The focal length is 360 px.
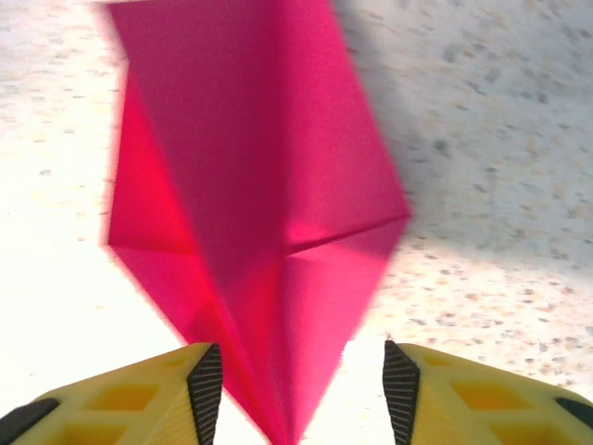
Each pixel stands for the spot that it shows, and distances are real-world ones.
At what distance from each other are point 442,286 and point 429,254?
13 mm

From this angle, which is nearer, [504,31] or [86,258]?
[504,31]

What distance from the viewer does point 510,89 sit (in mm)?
124

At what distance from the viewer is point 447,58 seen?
0.129 metres

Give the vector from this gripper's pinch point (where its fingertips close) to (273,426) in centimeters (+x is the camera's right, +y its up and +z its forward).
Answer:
(-1.1, -4.9, 5.6)

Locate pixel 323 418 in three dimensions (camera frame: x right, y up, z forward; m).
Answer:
(0.012, -0.087, 0.163)

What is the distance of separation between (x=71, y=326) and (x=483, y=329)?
205 mm

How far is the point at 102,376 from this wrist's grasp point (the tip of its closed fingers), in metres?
0.046

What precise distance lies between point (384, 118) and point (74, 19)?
152mm

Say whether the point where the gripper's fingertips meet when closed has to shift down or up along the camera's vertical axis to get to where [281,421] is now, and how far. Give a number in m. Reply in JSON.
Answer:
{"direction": "down", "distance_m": 0.047}

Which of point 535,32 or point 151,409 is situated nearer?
point 151,409

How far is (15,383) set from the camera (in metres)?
0.217

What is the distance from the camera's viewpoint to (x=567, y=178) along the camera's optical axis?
12.4 centimetres

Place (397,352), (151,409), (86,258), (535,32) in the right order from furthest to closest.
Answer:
(86,258), (535,32), (397,352), (151,409)

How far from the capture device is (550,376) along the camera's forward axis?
13.4 centimetres

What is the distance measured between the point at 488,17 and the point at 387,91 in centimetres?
4.0

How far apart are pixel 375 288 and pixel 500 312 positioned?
4.7cm

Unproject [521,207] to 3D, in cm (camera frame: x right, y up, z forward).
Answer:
(8.0, 0.7, 12.9)

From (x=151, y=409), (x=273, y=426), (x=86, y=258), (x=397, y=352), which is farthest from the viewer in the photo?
(x=86, y=258)

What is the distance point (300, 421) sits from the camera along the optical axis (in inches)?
6.31

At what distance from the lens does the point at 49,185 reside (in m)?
0.188

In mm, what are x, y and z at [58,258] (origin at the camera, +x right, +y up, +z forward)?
(-128, -17, 193)

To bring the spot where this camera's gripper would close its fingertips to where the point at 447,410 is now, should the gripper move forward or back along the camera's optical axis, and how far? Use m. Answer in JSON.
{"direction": "back", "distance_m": 0.034}

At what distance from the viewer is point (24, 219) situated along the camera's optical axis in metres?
0.196

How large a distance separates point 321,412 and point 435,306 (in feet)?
0.232

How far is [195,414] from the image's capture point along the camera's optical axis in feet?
0.242

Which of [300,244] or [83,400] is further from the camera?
[300,244]
